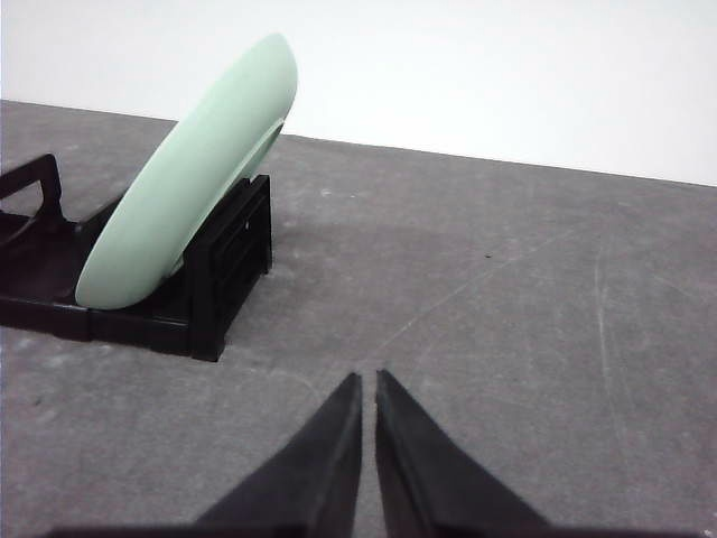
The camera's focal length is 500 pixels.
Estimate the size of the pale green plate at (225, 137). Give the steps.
Real span ≈ 17.2 cm
Edges: (88, 306), (291, 53)
Span in the image = √((291 - 88)² + (306 - 53)²) = 324 px
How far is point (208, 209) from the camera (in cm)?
25.3
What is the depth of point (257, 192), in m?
0.34
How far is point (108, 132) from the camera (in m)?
0.65
